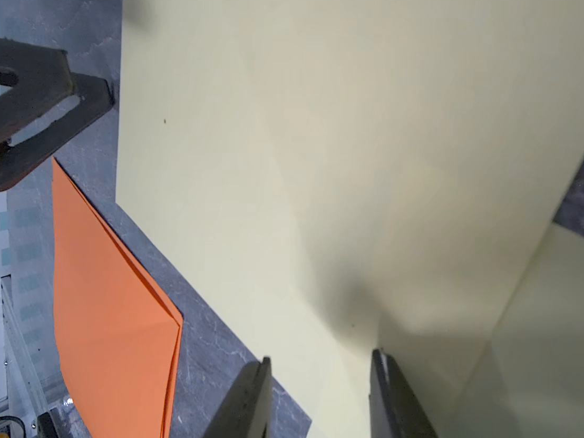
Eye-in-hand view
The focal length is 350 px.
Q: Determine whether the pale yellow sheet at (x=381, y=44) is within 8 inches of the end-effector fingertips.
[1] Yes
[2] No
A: [1] Yes
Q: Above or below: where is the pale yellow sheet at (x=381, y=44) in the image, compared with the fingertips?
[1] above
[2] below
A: [1] above
